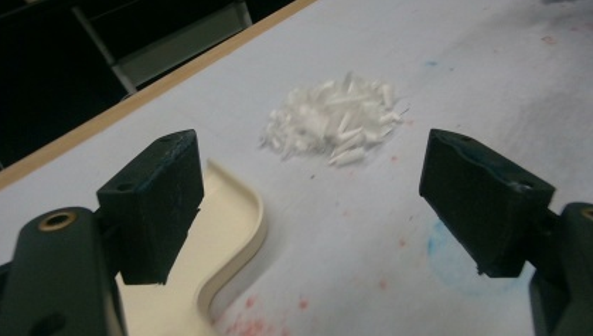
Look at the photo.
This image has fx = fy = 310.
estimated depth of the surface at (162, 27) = 60.2in.
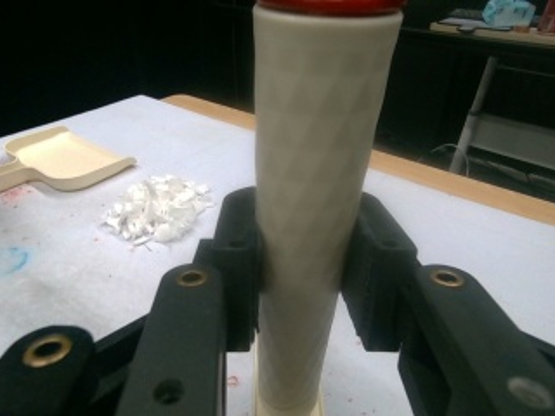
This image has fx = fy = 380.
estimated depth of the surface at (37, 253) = 13.8in.
